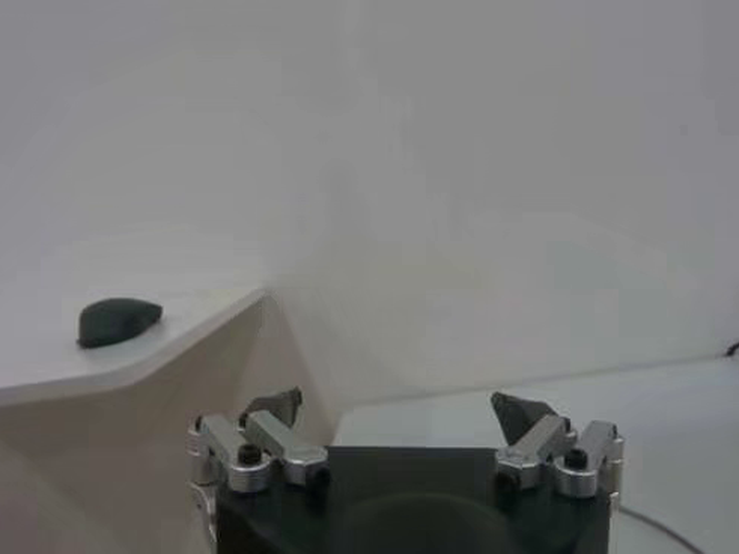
What depth would a depth sensor at the camera report for pixel (60, 527)?
(A) 0.533 m
(B) 0.844 m
(C) 1.337 m
Answer:
(B) 0.844 m
depth of pixel (130, 480)
(A) 0.810 m
(B) 0.533 m
Answer:
(A) 0.810 m
Where along the depth axis is pixel (181, 187), counting from the camera?
(A) 0.692 m
(B) 0.403 m
Answer:
(A) 0.692 m
Is pixel (172, 354) in front of pixel (30, 229), as seen from the camera?
(A) No
(B) Yes
Answer:
(B) Yes
Along the viewing direction, how far away is pixel (560, 115)?
(A) 1.107 m
(B) 0.630 m
Answer:
(B) 0.630 m
Where along the depth axis is pixel (541, 380), counting from the camera?
(A) 0.340 m
(B) 0.703 m
(C) 1.455 m
Answer:
(B) 0.703 m
